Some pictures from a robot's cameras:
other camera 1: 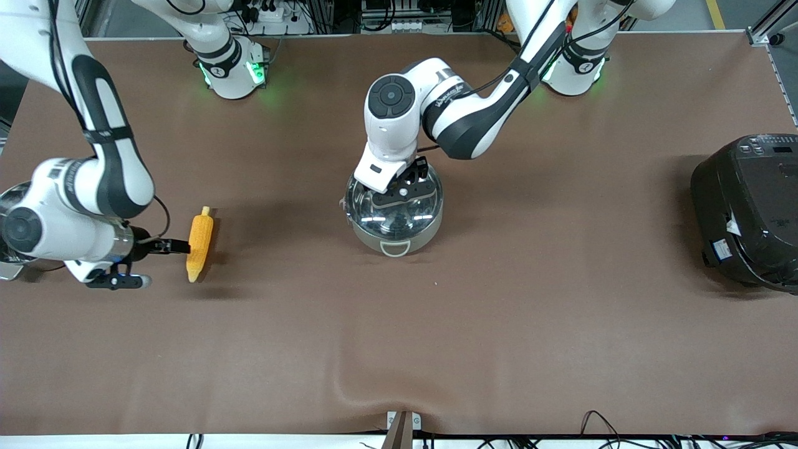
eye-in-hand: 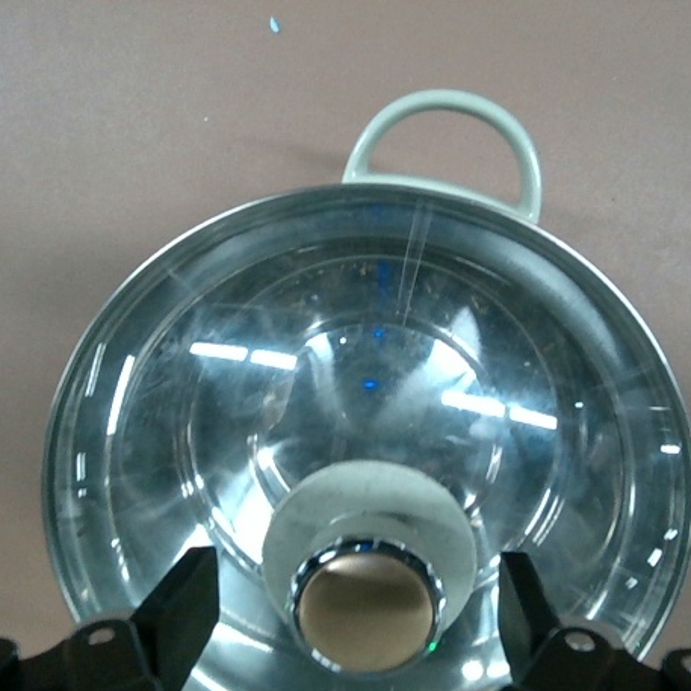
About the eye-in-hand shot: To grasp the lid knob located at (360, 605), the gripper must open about 3.6 cm.
